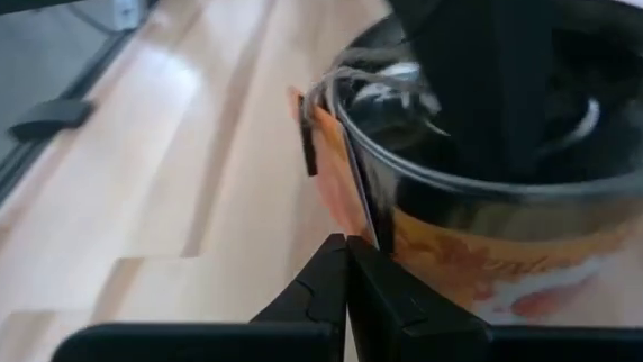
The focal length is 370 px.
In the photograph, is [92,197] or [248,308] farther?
[92,197]

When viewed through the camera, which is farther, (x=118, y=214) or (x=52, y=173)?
(x=52, y=173)

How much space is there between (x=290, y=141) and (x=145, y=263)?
9.9cm

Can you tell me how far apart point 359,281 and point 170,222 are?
133 millimetres

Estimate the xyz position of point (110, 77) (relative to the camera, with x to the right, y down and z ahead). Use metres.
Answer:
(-0.176, -0.087, 0.303)

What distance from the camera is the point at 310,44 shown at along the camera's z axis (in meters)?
0.282

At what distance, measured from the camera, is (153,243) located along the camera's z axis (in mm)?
176

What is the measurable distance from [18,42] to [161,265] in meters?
0.406

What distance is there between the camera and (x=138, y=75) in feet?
0.972

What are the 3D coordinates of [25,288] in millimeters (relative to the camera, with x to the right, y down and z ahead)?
(-143, 52, 171)

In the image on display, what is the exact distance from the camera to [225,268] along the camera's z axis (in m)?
0.161

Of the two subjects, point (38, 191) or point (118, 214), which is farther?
point (38, 191)

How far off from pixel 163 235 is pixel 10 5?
48.6 centimetres

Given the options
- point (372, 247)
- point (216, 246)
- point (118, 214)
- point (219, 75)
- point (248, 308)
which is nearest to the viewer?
point (372, 247)

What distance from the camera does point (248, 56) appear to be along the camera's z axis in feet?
0.936

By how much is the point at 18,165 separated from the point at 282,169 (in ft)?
0.617

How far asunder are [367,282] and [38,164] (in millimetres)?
256

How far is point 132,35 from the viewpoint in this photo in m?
0.354

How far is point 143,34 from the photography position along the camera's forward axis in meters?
0.351

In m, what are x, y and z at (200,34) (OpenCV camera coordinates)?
(-0.109, -0.132, 0.329)

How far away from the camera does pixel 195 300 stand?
0.152m

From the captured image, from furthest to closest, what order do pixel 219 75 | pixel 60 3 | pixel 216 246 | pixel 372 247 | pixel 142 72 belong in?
pixel 60 3
pixel 142 72
pixel 219 75
pixel 216 246
pixel 372 247

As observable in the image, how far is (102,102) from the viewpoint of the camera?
0.276 metres
